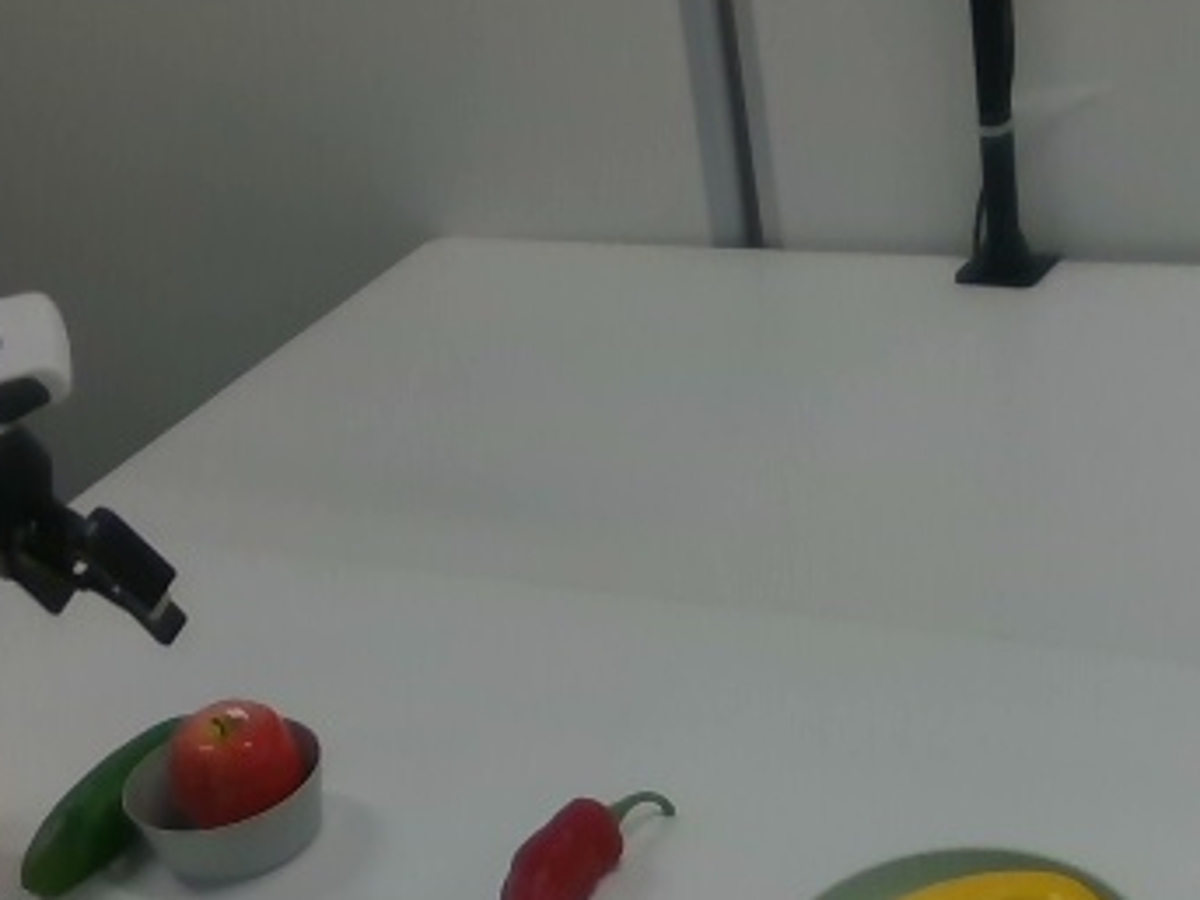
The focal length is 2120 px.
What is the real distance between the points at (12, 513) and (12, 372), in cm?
8.9
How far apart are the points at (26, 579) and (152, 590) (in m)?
0.119
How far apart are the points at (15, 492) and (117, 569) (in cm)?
6.4
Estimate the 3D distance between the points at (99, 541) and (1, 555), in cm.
8.1
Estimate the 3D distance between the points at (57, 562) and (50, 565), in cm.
0.4
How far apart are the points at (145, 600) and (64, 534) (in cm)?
5.4
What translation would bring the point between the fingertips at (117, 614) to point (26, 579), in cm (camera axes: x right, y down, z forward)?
-5.1, -2.0, -0.5
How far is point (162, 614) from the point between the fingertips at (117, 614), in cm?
6.0
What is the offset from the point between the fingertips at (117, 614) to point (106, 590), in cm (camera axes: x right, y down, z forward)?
1.4, -1.0, -7.2
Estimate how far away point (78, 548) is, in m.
1.109
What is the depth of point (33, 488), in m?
1.110
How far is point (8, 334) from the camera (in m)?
1.063
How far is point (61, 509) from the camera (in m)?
1.128
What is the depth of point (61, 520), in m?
1.131
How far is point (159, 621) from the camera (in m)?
1.177
